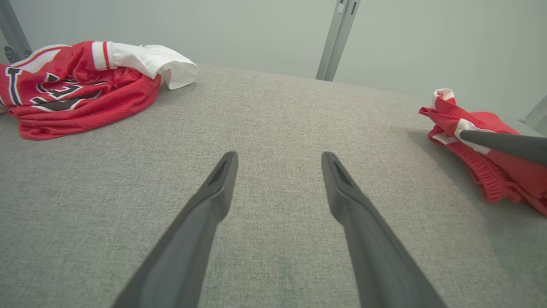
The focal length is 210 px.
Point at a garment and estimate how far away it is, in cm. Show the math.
Location: (82, 84)
Edge pixels: (88, 41), (106, 123)
Size in pixels = sqrt((106 - 88)^2 + (123 - 41)^2) = 84 px
Physical size ≈ 8.5 cm
Depth = focal length * physical size / size in pixels = 210 * 8.5 / 84 = 21.2 cm
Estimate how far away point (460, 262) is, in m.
0.166
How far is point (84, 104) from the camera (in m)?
0.206
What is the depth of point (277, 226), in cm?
16.4
